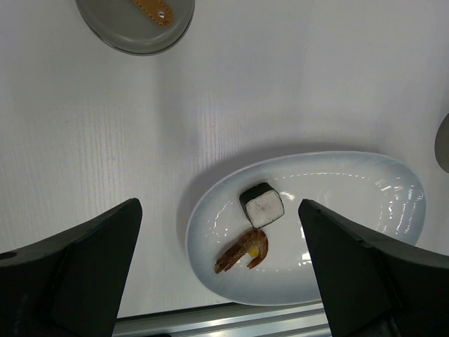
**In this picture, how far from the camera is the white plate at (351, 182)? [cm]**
35.3 centimeters

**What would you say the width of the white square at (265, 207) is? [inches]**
1.6 inches

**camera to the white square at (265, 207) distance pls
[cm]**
30.5 centimeters

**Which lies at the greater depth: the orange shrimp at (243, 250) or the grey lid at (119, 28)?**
the orange shrimp

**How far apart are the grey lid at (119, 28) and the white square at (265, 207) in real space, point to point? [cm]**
22.7 centimeters

